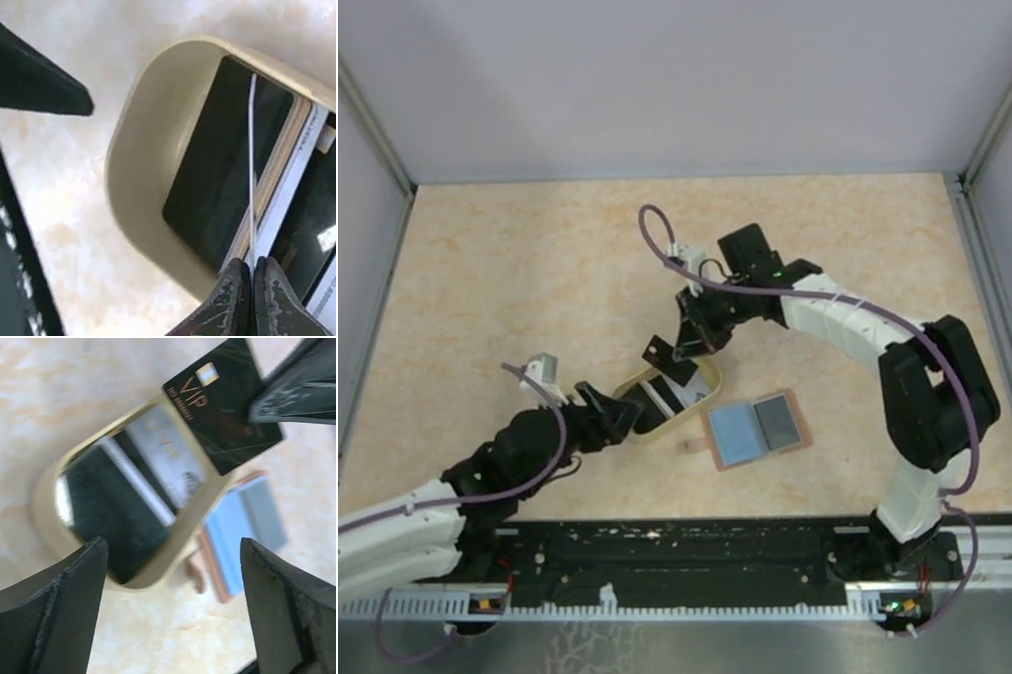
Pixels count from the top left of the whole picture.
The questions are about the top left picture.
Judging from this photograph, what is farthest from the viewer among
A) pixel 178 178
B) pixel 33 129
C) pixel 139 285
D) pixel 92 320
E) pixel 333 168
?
pixel 33 129

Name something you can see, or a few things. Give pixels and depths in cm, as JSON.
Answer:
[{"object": "dish", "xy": [132, 155], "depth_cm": 27.2}]

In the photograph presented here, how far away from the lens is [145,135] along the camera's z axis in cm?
27.5

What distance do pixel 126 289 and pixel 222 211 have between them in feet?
0.329

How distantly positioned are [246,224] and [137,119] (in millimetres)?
71

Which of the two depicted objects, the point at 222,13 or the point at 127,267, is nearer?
the point at 222,13

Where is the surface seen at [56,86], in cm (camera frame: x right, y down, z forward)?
(-4.3, -3.2, 23.9)

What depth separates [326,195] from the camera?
0.753 ft

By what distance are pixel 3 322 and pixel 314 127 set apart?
0.269 metres

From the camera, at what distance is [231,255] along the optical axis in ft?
0.812

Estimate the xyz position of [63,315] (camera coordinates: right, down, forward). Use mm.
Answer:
(-63, 92, 362)

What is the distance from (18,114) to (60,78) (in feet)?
0.515

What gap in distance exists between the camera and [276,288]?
0.376 feet

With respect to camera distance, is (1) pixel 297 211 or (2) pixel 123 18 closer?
(1) pixel 297 211

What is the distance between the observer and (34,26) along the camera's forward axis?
0.373m

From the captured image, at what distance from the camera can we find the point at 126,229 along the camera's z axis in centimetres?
26.3

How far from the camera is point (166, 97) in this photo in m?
0.272

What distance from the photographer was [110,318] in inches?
13.18
